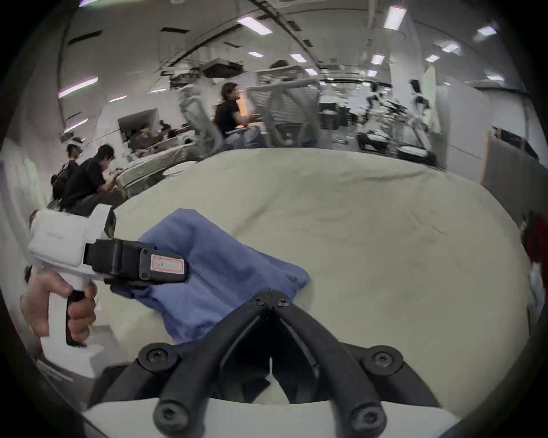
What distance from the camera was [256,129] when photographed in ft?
4.91

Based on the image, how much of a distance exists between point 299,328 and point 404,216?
396 mm

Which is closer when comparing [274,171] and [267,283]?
[267,283]

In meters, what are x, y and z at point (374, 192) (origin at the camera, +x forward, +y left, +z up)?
(0.413, -0.292, 0.077)

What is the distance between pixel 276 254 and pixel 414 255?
10.00 inches

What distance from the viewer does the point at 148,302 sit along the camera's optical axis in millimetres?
136

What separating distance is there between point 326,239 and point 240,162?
0.68 m

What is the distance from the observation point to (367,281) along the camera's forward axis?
201mm

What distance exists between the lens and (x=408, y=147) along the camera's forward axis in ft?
6.15

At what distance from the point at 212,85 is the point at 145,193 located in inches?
308.95

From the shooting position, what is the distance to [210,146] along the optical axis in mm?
1329

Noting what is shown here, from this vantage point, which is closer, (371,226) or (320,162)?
(371,226)

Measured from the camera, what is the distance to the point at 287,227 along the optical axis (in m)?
0.32

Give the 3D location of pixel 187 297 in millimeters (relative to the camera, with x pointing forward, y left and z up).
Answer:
(144, 91, -83)

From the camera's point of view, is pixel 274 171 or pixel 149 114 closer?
pixel 274 171

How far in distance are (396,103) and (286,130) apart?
6.871 ft

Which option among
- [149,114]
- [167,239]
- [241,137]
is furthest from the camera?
[149,114]

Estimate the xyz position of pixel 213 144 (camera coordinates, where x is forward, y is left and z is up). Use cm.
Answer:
(132.1, 55.8, 68.6)

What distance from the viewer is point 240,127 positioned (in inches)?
54.28

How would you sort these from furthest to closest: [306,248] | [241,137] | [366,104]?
1. [366,104]
2. [241,137]
3. [306,248]

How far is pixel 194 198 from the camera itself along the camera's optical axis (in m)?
0.50

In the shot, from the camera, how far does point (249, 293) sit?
0.16 m

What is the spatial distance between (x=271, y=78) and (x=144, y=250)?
3.662ft
